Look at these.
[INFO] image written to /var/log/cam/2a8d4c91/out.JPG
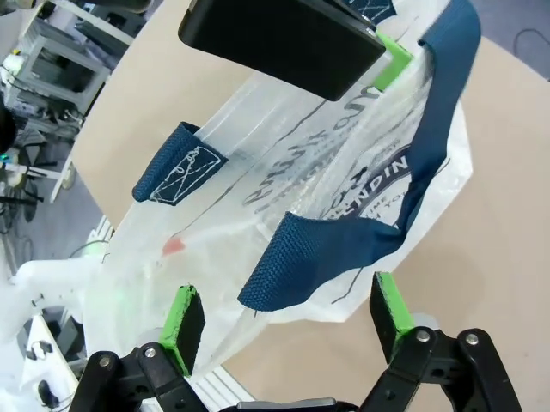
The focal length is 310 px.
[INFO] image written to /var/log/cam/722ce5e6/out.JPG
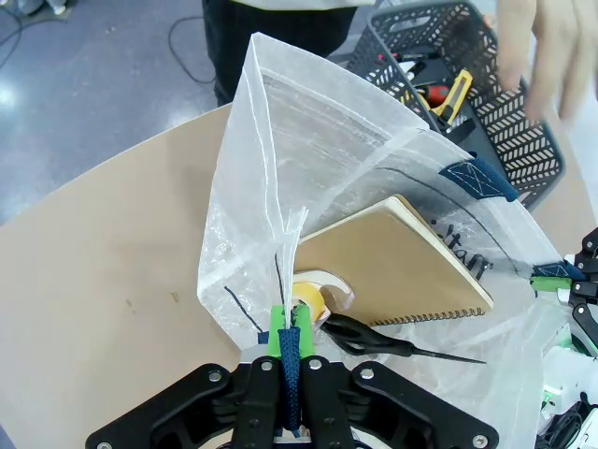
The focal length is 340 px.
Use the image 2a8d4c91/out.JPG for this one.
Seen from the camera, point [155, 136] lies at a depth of five hundred thirty-one millimetres.
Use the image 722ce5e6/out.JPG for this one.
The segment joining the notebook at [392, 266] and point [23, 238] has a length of four hundred thirty-seven millimetres.
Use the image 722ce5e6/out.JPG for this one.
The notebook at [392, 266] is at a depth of two hundred thirty-eight millimetres.
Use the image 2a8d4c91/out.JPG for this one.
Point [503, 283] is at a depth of two hundred ninety-five millimetres.
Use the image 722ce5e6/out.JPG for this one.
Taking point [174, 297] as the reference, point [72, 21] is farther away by eight hundred twenty-two millimetres.
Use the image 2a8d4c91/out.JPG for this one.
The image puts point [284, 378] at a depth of three hundred eighty-seven millimetres.
